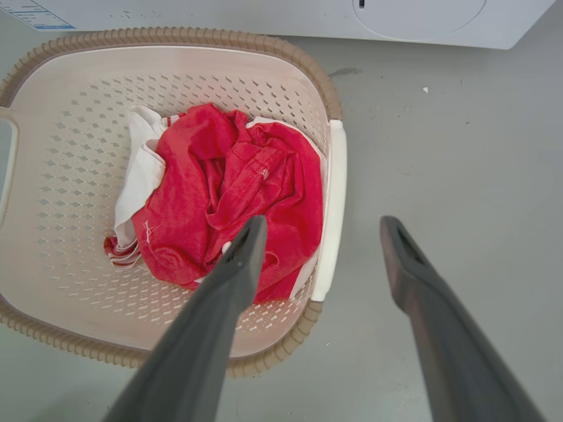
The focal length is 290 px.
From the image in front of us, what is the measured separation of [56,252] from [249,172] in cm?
22.3

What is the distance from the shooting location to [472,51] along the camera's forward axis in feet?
1.034

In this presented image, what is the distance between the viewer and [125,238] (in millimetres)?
359

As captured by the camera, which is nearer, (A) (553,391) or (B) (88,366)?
(A) (553,391)

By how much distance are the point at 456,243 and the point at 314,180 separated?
178 mm

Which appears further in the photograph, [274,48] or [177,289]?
[177,289]

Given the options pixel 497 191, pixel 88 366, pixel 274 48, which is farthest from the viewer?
pixel 88 366

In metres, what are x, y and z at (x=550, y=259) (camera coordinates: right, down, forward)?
(0.295, 0.055, 0.280)

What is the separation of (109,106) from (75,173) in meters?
0.085

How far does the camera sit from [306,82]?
0.718 ft

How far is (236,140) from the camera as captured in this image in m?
0.325

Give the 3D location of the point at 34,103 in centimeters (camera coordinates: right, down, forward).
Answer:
(-23.9, -10.4, 29.9)

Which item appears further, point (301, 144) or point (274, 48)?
point (301, 144)

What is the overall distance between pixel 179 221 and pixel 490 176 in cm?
34.9

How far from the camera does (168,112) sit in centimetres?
36.5

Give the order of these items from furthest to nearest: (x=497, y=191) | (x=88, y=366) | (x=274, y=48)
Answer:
(x=88, y=366) → (x=497, y=191) → (x=274, y=48)

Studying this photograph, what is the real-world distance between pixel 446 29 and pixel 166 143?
323 mm

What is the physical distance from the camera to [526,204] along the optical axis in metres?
0.291

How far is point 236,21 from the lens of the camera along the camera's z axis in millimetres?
346

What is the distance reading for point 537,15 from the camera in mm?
238

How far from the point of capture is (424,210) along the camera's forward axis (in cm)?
31.9

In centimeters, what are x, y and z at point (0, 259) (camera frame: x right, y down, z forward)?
(-25.5, 4.5, 28.3)

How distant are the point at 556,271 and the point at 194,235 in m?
0.397
